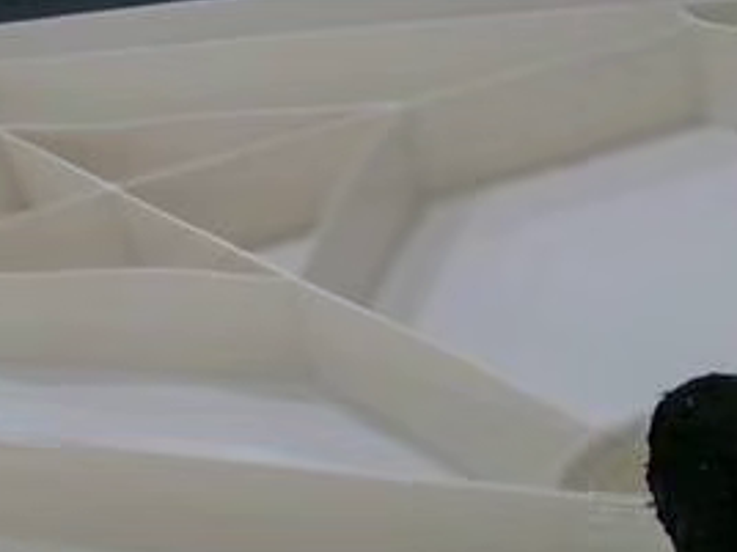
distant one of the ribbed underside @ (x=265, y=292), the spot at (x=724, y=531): The ribbed underside @ (x=265, y=292)
